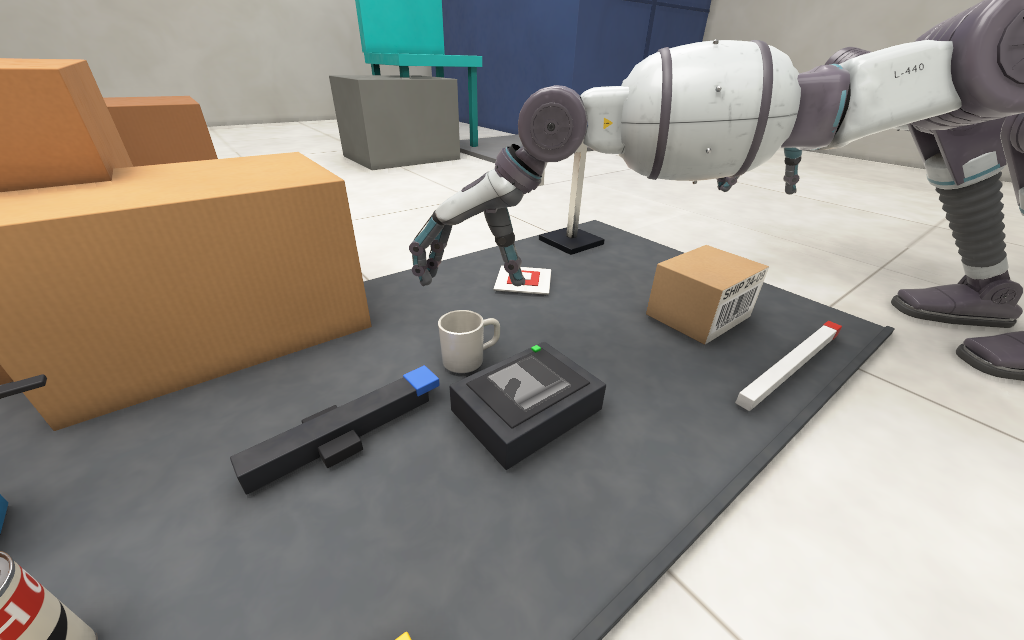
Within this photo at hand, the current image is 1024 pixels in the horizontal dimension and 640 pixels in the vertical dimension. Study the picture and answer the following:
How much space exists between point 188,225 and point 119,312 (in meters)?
0.154

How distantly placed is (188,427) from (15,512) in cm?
17.7

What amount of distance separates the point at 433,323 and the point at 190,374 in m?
0.411

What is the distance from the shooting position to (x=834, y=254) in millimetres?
1251

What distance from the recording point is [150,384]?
64.4 cm

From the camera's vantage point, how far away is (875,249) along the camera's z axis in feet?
4.245

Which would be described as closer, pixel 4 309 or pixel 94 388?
pixel 4 309

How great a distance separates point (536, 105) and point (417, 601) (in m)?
0.542

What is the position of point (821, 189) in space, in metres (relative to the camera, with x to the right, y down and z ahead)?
(1.418, -0.598, 1.907)

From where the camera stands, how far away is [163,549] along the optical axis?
0.459 m

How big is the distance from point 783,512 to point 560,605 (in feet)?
1.034

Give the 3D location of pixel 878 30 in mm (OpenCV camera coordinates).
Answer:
(2047, -1617, 2324)

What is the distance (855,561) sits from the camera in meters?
0.476

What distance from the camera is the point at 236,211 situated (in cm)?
61.4

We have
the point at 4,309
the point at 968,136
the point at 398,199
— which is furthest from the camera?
the point at 398,199

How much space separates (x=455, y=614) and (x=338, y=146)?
2.667 metres

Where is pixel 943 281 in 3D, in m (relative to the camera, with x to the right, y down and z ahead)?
(1.151, -0.103, 1.110)

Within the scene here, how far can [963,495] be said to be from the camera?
0.553 m

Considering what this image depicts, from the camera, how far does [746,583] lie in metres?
0.453

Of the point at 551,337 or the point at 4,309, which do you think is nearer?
the point at 4,309

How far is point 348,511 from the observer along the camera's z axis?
1.646ft

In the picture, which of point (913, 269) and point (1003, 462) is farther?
point (913, 269)

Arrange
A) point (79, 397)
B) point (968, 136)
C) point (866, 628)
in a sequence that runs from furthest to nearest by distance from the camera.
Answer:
1. point (968, 136)
2. point (79, 397)
3. point (866, 628)
